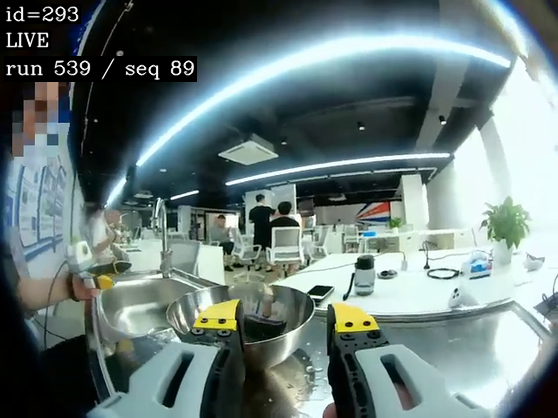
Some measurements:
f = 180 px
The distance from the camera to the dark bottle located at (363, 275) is 0.55 m.
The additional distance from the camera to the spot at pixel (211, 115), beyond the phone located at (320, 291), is 1.75 m.
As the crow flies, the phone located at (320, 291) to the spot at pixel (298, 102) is 2.48 m.
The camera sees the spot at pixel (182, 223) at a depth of 5.08 m.
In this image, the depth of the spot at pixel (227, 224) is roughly 4.91 m.
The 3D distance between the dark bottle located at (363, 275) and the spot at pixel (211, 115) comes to 2.86 m.
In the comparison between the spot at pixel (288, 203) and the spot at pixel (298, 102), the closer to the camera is the spot at pixel (298, 102).
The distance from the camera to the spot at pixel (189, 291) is 0.54 m.
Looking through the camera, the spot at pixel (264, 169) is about 4.42 m away.
